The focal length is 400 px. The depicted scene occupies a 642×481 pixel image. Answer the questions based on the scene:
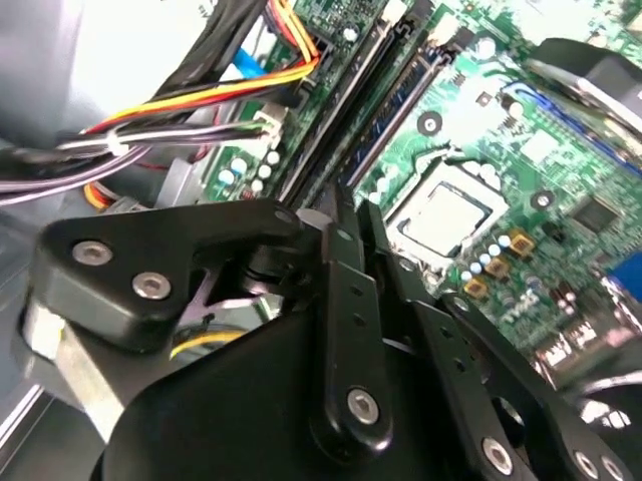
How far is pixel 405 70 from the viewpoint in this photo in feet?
0.566

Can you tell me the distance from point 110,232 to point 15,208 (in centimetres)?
13.4

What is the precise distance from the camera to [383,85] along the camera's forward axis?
0.177 metres

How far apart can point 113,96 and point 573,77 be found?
21.0cm

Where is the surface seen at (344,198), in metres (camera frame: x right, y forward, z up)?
(0.010, 0.157, 0.015)

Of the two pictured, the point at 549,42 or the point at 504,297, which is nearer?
the point at 549,42

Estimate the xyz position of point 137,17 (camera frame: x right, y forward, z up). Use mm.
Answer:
(-88, 190, 107)

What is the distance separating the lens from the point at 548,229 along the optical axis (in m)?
0.216

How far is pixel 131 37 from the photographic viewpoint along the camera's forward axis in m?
0.196

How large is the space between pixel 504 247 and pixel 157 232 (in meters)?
0.193

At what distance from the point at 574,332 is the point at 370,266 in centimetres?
19.5

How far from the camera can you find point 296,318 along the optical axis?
88 mm

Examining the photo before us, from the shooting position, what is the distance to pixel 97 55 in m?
0.202

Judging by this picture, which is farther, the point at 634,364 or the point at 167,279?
the point at 634,364

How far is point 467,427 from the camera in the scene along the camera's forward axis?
2.73 inches

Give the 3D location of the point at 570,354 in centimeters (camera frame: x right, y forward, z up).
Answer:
(16.3, 25.6, -7.6)

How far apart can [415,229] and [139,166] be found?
0.160m

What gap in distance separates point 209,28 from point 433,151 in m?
0.119

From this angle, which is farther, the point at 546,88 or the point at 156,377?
the point at 546,88

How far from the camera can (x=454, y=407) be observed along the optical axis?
2.88 inches

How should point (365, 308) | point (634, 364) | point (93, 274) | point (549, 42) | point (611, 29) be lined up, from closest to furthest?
point (93, 274) < point (365, 308) < point (549, 42) < point (611, 29) < point (634, 364)

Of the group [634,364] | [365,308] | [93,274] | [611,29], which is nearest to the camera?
[93,274]

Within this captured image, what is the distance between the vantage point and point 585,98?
0.125 m
